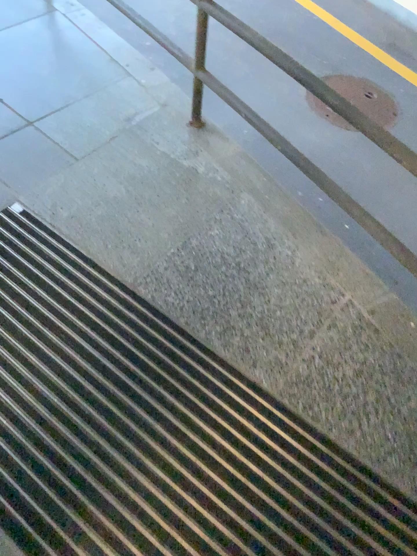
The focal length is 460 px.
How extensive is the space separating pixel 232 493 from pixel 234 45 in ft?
12.4

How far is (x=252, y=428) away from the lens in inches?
47.0

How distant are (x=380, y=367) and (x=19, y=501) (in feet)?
3.26

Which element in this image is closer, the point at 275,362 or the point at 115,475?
the point at 115,475

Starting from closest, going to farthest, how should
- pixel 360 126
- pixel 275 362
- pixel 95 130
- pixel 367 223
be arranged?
pixel 360 126, pixel 275 362, pixel 367 223, pixel 95 130

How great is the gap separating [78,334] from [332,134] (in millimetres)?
2862

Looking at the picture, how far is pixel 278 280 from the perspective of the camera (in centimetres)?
148

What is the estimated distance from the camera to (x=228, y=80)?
152 inches

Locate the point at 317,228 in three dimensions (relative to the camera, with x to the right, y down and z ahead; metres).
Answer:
(0.40, -0.16, 1.67)

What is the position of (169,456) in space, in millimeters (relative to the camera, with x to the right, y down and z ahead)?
(-94, 451, 1135)

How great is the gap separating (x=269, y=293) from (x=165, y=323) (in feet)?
1.12

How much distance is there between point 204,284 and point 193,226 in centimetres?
25

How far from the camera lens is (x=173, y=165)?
5.83 ft

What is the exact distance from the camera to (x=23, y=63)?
2104mm

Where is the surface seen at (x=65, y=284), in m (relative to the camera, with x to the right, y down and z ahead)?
(-0.43, 0.04, 1.41)

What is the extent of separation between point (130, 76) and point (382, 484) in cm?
188

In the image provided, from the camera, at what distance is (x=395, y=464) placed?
1.17 meters

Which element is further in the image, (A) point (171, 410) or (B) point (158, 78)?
(B) point (158, 78)

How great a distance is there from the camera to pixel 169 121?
1936mm

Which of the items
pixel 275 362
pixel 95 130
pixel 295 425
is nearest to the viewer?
pixel 295 425

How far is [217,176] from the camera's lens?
5.78 ft

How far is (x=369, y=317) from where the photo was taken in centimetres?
143

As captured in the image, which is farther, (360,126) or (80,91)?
(80,91)
